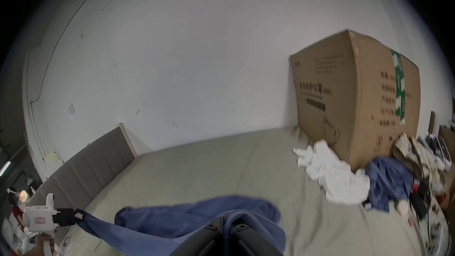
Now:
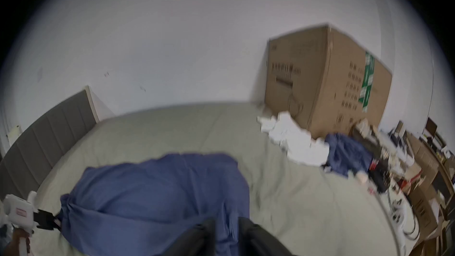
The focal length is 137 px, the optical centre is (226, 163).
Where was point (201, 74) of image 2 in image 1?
[230, 105]
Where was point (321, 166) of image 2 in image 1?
[361, 204]
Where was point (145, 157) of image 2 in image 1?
[181, 202]
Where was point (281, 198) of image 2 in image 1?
[316, 250]
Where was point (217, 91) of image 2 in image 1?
[249, 120]
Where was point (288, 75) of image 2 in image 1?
[318, 96]
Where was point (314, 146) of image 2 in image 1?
[354, 182]
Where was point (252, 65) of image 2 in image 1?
[280, 88]
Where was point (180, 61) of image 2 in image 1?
[208, 94]
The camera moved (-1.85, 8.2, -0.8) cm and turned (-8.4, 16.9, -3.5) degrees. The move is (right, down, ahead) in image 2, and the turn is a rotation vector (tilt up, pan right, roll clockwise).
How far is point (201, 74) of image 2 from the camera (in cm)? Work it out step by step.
Match in image 1: (230, 105)
Lens distortion: too large to triangulate
Estimated depth ≈ 81.1 cm
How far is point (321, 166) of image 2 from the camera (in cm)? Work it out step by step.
Match in image 1: (361, 204)
Lens distortion: too large to triangulate
Estimated depth ≈ 39.3 cm
